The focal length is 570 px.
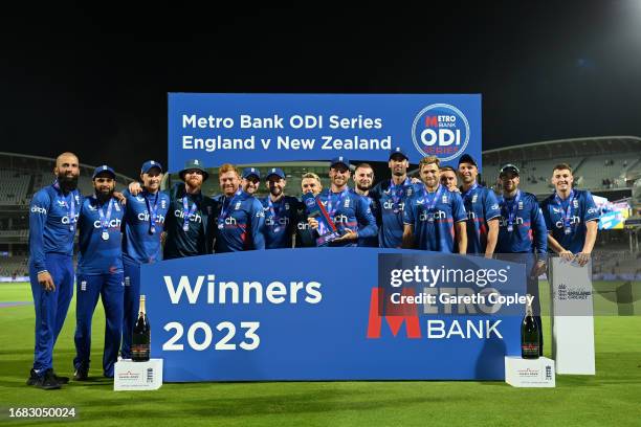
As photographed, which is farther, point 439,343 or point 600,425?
point 439,343

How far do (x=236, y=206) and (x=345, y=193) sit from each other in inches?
52.8

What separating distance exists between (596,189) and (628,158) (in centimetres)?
673

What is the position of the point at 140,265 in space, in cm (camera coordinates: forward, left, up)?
(662, 208, -60)

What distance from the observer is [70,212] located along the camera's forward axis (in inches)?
259

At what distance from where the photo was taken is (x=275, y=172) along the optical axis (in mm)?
7457

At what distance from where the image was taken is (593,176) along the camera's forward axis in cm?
6469

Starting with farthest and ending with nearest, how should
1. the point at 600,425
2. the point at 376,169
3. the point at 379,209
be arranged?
the point at 376,169 → the point at 379,209 → the point at 600,425

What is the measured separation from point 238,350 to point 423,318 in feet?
6.89

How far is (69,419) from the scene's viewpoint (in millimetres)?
4727

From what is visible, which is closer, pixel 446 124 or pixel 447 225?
pixel 447 225

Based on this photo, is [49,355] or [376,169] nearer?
[49,355]

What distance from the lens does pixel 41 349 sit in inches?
246

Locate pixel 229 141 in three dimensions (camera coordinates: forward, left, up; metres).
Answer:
(8.23, 1.30, 1.03)

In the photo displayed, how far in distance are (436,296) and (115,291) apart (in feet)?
12.3

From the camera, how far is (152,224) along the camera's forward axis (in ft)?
22.7

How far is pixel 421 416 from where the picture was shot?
15.7 feet

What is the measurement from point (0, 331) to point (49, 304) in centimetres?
724

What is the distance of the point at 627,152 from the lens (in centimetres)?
6550

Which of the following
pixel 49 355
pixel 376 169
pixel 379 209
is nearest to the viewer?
pixel 49 355

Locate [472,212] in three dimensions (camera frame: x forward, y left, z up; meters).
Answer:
(7.02, -1.87, 0.01)

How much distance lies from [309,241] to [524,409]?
3.23 m

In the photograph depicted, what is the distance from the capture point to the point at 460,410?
4.96 m
